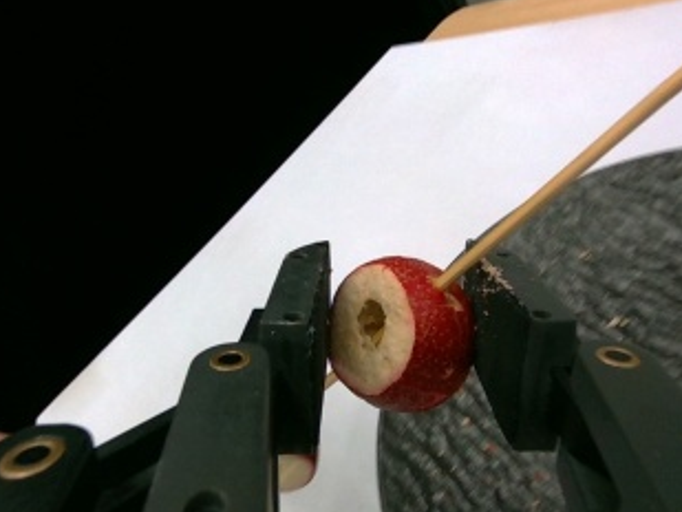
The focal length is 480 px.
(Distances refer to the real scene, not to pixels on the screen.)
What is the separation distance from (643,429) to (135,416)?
1.187 ft

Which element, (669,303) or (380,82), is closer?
(669,303)

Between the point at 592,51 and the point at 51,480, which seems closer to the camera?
the point at 51,480

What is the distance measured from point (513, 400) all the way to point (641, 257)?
0.14m

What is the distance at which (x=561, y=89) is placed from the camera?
0.31 metres

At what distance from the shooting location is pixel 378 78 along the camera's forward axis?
0.51 meters

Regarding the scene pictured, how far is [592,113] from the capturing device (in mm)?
273

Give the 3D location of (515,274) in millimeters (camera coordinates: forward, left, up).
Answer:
(87, -32, -3)

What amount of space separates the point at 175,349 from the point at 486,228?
256 mm

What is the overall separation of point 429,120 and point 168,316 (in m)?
0.28

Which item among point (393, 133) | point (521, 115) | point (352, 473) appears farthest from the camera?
point (393, 133)

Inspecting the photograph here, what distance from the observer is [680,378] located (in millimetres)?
150

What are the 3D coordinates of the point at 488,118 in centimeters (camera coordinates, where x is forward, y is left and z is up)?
(33.4, -10.5, 9.8)

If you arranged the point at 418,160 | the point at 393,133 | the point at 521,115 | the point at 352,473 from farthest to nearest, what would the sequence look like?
the point at 393,133, the point at 418,160, the point at 521,115, the point at 352,473

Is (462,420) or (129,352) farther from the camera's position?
(129,352)

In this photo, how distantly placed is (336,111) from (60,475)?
0.50 m

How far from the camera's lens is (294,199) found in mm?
434

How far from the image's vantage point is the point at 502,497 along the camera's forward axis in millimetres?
158

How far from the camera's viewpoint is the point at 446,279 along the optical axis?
9.4 centimetres

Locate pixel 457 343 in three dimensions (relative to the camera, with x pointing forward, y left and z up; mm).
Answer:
(91, -22, -17)

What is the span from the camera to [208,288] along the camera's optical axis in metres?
0.42

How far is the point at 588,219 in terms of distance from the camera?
7.96 inches

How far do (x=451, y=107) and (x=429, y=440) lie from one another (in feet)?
0.91
